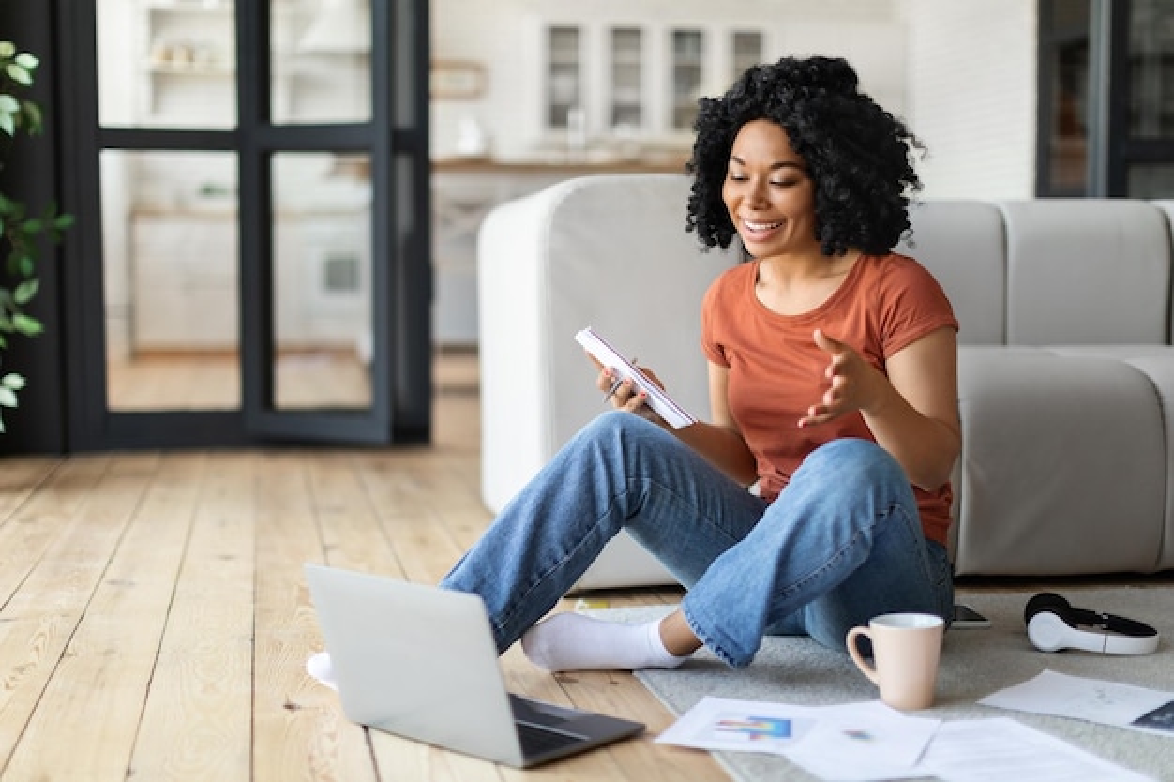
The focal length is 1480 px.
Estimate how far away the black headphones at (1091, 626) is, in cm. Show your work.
Endpoints: (1024, 624), (1158, 631)
True size ~ 19.1 cm
Apparent size = sqrt((1158 - 1024)**2 + (631 - 624)**2) = 134 px
Distance from the camera = focal length * true size / apparent size = 1480 * 19.1 / 134 = 211.0 cm
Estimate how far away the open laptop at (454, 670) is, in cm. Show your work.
Endpoints: (322, 636), (642, 725)
True size ~ 38.0 cm
Apparent size = sqrt((642 - 322)**2 + (725 - 636)**2) = 332 px
Distance from the camera = focal length * true size / apparent size = 1480 * 38.0 / 332 = 169.4 cm
